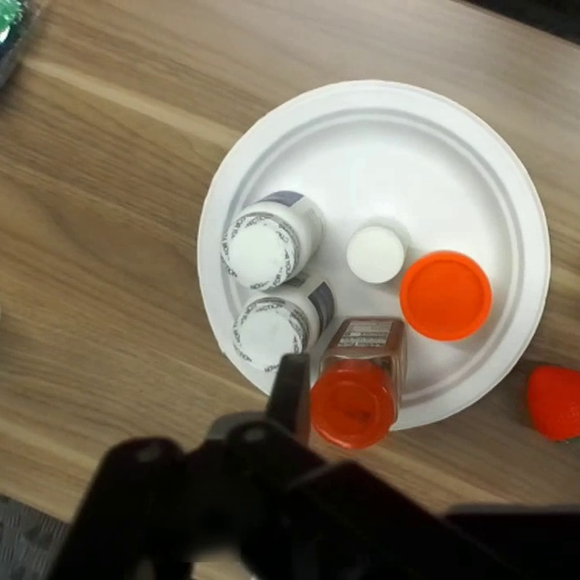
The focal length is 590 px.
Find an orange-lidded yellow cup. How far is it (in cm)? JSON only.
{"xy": [444, 296], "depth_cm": 32.8}
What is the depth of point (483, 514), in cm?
9.4
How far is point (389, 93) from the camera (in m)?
0.338
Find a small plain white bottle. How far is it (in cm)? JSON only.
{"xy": [375, 254], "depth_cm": 32.4}
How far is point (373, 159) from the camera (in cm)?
36.5
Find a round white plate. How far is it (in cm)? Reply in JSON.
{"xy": [396, 161], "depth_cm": 36.3}
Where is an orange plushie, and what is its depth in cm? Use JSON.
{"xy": [565, 402], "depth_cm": 34.7}
